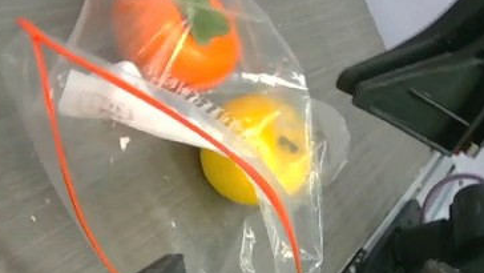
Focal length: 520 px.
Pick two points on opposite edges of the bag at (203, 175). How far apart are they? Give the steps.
Real span ≈ 16.1 cm
Edge pixels: (97, 253), (308, 98)
Span in the image = √((308 - 97)² + (253 - 98)²) = 262 px
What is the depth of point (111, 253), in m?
0.312
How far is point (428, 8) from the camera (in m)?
0.764
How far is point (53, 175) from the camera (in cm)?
29.4
